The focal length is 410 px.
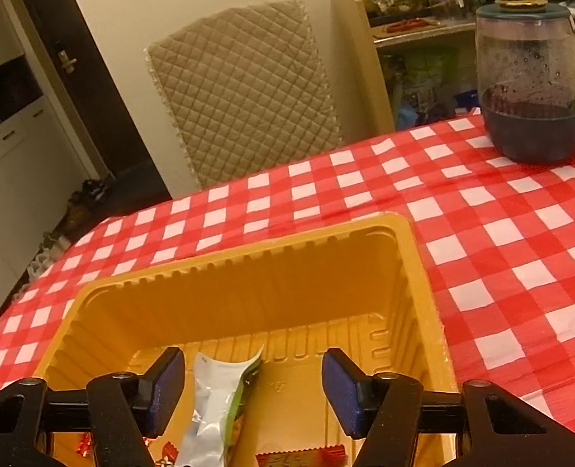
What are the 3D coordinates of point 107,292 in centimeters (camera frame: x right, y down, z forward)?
(-15.2, 4.9, 32.7)

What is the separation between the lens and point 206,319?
12.65 inches

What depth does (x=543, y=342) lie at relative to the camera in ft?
0.76

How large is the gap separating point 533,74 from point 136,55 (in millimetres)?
1193

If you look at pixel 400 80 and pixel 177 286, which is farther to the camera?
pixel 400 80

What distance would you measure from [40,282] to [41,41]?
294.1cm

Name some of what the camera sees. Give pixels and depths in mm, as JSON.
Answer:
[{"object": "yellow plastic tray", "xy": [417, 272], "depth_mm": 230}, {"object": "white-and-green snack packet", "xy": [215, 406], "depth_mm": 242}, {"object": "orange-red flat packet", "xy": [298, 461], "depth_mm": 205}]

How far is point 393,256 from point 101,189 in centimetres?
299.4

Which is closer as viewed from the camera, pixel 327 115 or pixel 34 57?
pixel 327 115

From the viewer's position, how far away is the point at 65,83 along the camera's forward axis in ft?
8.98

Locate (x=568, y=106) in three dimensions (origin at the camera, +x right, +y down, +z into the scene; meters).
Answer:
(0.279, -0.128, 0.331)

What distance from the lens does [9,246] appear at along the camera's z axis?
204.6 cm

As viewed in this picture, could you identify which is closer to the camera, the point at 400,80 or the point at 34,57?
the point at 400,80

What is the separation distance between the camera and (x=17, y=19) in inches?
89.56

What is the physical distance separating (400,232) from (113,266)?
0.36m

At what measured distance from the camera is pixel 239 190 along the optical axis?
0.53 metres

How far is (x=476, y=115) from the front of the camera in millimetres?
509

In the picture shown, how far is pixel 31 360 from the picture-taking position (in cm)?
37.4
